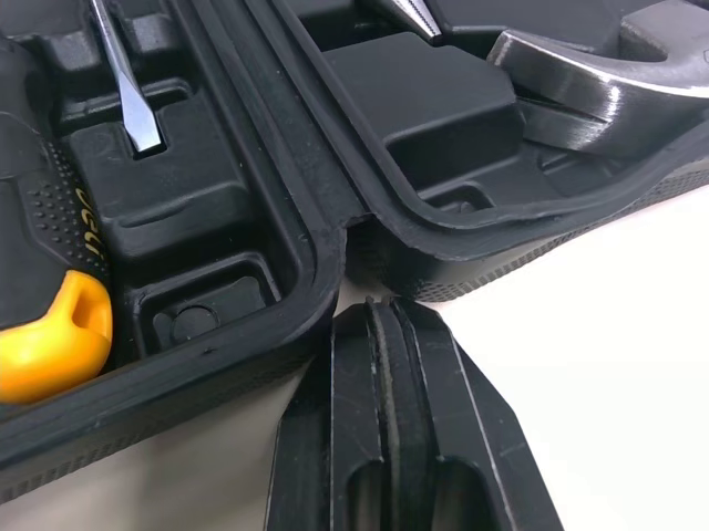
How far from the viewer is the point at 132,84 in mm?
103

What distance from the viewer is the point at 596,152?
108 millimetres

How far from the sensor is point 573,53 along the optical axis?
3.89 inches

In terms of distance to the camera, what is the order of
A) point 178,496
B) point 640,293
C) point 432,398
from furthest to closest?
point 640,293, point 178,496, point 432,398

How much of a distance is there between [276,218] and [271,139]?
0.70 inches

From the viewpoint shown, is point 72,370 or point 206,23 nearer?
point 72,370

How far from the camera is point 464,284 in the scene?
90 millimetres

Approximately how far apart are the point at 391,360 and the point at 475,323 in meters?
0.040

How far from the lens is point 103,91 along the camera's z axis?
0.109 metres

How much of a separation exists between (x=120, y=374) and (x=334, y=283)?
0.034 m

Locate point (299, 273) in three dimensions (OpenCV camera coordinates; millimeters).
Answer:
(-9, 0, 72)

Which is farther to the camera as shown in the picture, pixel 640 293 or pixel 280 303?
pixel 640 293

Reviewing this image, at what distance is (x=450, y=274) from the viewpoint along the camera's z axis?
0.079 m

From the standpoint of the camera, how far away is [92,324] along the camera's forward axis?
0.245ft

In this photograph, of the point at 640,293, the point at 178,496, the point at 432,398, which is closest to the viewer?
the point at 432,398

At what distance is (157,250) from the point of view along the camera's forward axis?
0.086m

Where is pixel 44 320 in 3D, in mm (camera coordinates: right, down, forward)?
(-48, 8, 67)

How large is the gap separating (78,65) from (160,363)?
0.086 metres

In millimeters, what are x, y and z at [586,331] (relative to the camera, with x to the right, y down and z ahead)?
(56, 14, 103)

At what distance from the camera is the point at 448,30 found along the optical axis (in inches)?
4.19

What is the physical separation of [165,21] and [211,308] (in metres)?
0.076

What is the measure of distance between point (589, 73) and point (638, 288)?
2.12 inches

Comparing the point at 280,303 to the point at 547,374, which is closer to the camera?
the point at 280,303
